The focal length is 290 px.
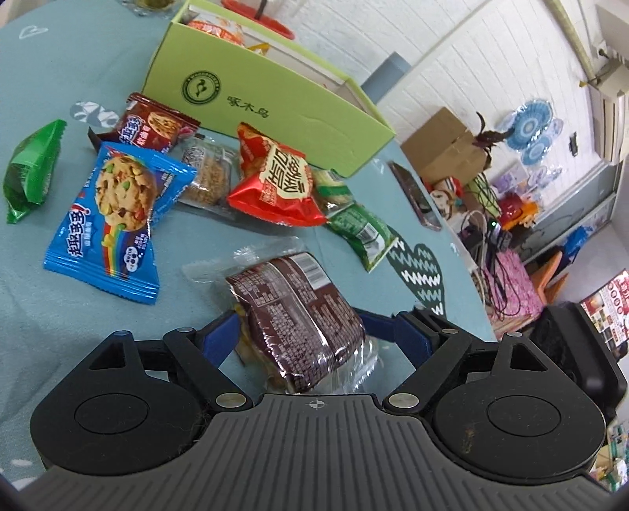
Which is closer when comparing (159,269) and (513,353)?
(513,353)

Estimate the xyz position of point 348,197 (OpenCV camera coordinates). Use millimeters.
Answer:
(30, -54, 316)

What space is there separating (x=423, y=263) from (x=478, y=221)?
1.935 feet

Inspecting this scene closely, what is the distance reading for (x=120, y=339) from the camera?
0.265 feet

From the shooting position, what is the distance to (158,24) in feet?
1.09

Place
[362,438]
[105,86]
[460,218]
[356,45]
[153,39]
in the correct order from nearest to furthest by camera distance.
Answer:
[362,438] < [105,86] < [153,39] < [356,45] < [460,218]

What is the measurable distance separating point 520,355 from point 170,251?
19.1cm

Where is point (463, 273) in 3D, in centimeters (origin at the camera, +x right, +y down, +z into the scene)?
(27.2, 5.2, 51.2)

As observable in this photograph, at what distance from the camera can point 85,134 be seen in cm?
16.2

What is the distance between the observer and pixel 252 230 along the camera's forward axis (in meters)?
0.23

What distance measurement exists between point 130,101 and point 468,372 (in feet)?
0.93

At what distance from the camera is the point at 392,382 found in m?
0.23

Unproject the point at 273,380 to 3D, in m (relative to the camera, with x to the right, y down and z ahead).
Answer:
(-0.028, 0.079, 0.159)

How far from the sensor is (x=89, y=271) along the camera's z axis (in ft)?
0.40

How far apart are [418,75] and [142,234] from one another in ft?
3.04

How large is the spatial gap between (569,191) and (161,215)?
2487 millimetres

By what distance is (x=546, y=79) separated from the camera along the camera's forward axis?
2.622 ft

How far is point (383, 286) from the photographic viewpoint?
305mm

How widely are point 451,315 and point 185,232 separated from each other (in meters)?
0.36

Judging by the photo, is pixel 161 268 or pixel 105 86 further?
pixel 105 86

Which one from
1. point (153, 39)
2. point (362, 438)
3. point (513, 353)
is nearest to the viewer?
point (362, 438)

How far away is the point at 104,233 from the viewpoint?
125 mm

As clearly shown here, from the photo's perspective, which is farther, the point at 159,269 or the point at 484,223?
the point at 484,223
